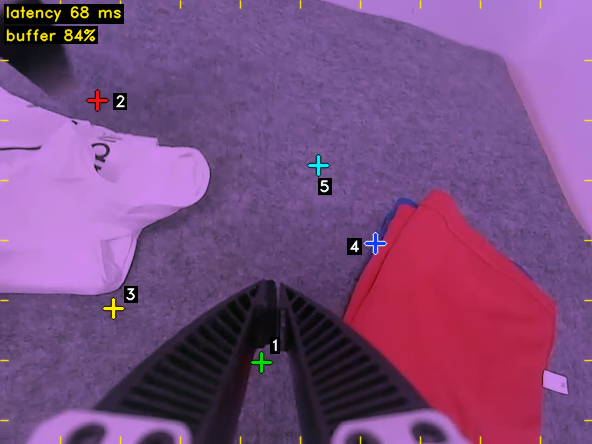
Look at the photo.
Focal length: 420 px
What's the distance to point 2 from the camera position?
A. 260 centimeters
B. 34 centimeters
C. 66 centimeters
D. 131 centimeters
B
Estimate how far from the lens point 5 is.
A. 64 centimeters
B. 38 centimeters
B
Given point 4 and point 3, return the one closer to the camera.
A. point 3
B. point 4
A
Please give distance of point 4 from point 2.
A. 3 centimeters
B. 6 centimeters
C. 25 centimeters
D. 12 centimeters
C
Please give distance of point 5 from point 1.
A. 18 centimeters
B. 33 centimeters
A
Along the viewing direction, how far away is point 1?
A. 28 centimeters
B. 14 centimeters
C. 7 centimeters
A
